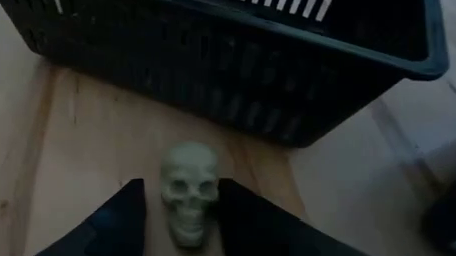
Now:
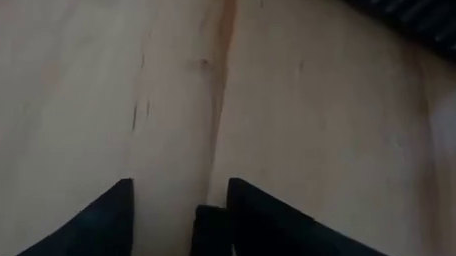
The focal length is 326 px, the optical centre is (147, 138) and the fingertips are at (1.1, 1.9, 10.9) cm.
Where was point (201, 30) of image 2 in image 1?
[4, 164]
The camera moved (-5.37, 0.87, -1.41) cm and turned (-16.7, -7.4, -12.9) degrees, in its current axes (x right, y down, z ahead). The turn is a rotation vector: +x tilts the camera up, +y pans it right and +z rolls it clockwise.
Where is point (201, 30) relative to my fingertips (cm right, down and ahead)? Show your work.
In image 1: (4, 164)
Lens distortion: small
With the camera's turn undone = (4, 164) rotated by (16.7, 7.4, 12.9) degrees = (56, 42)
Disparity in x = 56 - 201 = -145 px
Pixels from centre = 56 - 147 = -91 px
Depth = (focal length * move right - pixels from centre * move ahead) / disparity = (326 * (-5.37) - (-91) * (-1.41)) / (-145) = (-1750.62 - 128.31) / (-145) = -1878.93 / (-145) = 13.0 cm
Right of the camera = (x - centre x) * depth / focal length = (201 - 147) * 13.0 / 326 = 2.2 cm
Down from the camera = (y - centre y) * depth / focal length = (30 - 138) * 13.0 / 326 = -4.3 cm
Offset = (right, down, depth) - fingertips = (2.2, -4.3, 13.0) - (1.1, 1.9, 10.9) = (1.1, -6.2, 2.1) cm
If I closed now, would that point be between the fingertips? no
